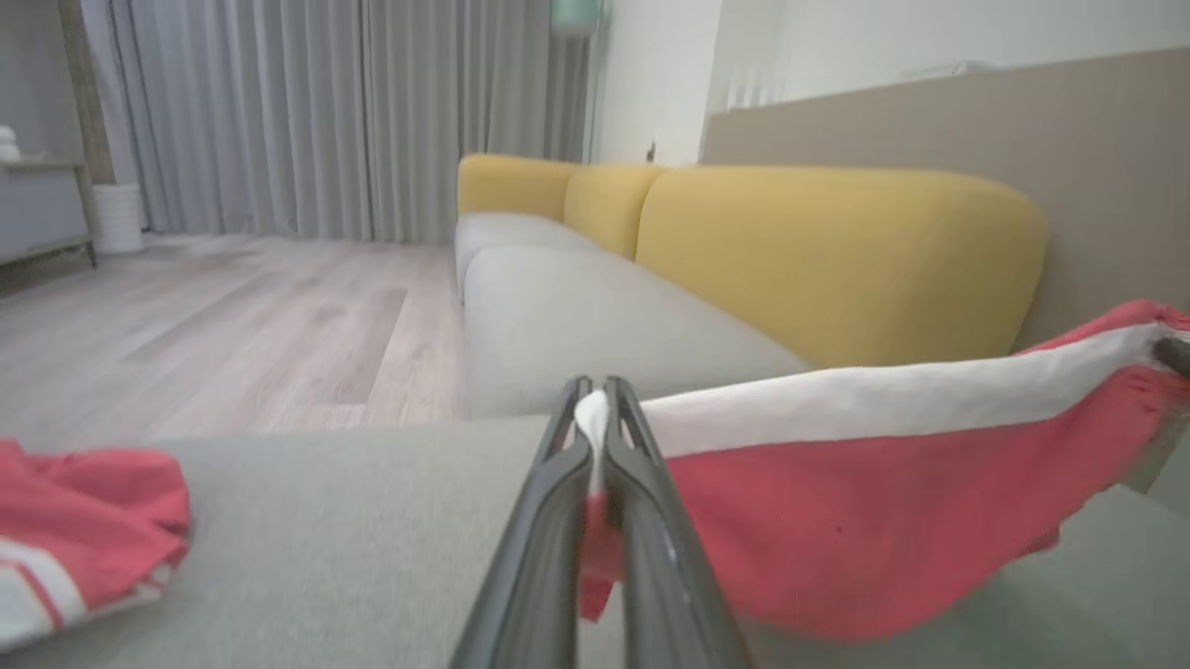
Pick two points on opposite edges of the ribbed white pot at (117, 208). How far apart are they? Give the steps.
Physical size ≈ 35.3 cm
Endpoints: (116, 185), (120, 252)
Size in pixels = sqrt((120 - 116)^2 + (252 - 185)^2) = 67 px
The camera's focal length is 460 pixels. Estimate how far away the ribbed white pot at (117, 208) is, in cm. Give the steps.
Distance = focal length * physical size / size in pixels = 460 * 35.3 / 67 = 242.4 cm
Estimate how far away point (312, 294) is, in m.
2.021
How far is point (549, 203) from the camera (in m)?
2.756
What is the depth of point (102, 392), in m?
1.095
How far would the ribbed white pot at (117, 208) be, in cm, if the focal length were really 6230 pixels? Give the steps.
Distance = focal length * physical size / size in pixels = 6230 * 35.3 / 67 = 3282.4 cm
